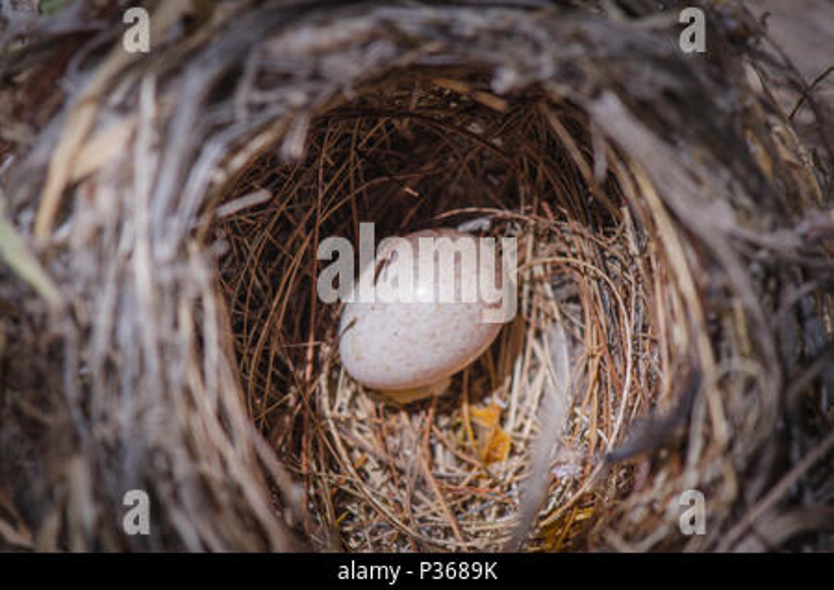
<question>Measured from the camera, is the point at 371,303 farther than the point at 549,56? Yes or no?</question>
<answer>Yes.</answer>
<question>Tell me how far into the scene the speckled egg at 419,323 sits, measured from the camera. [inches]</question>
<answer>Depth: 3.4 inches.</answer>
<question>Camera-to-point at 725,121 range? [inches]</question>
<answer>Roughly 2.8 inches.</answer>
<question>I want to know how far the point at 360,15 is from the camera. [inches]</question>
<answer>Roughly 2.7 inches.</answer>
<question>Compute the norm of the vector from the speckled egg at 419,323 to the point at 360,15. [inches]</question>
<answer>It's about 1.3 inches.</answer>
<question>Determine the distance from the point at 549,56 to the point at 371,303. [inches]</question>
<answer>1.4 inches</answer>
